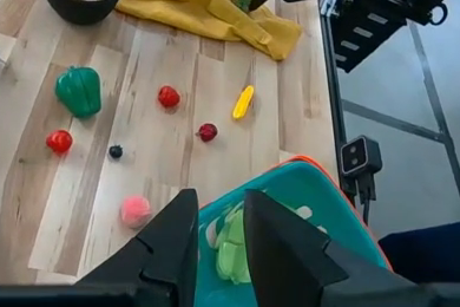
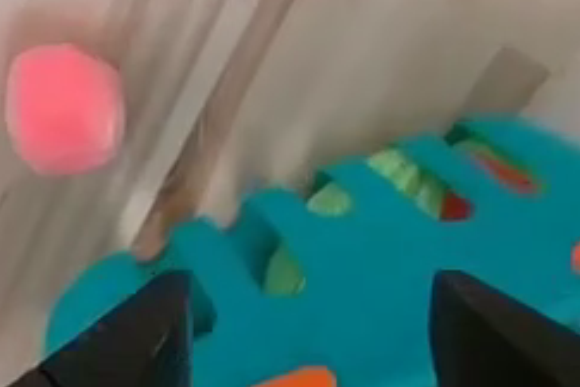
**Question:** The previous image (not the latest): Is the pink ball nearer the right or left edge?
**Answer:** Left

